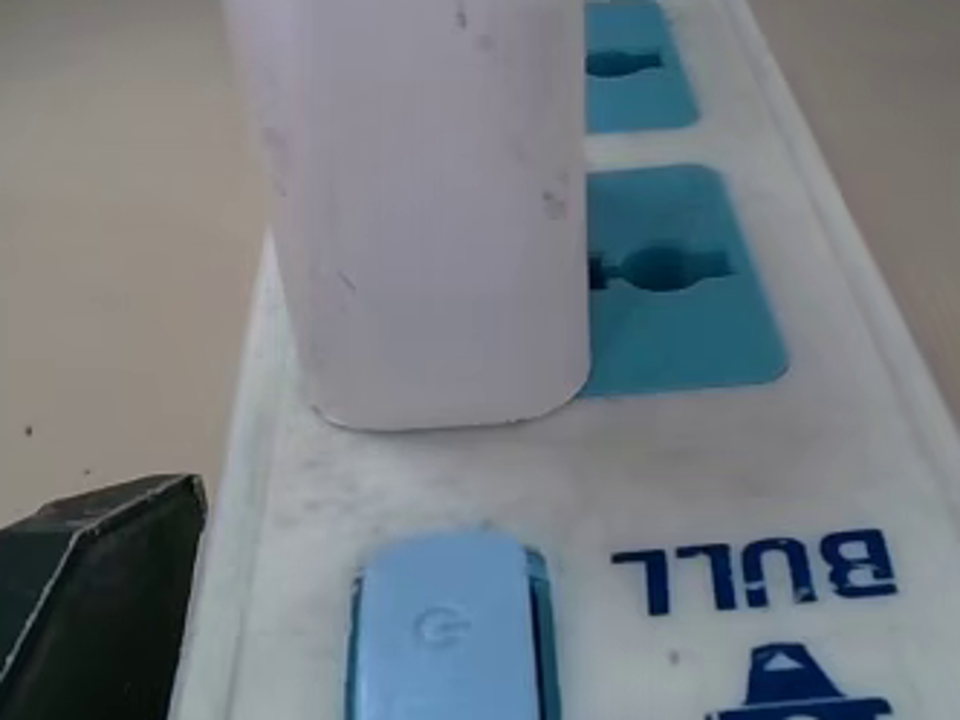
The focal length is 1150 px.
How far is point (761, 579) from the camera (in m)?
0.073
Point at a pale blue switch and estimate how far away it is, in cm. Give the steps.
Location: (446, 672)
Endpoints: (352, 675), (537, 664)
Apparent span = √((537 - 352)² + (675 - 664)²) = 185 px
Actual span ≈ 1.1 cm
Depth = focal length · actual span / apparent span = 1150 · 1.1 / 185 = 6.8 cm
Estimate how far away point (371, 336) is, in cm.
8.0
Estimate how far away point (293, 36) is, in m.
0.069
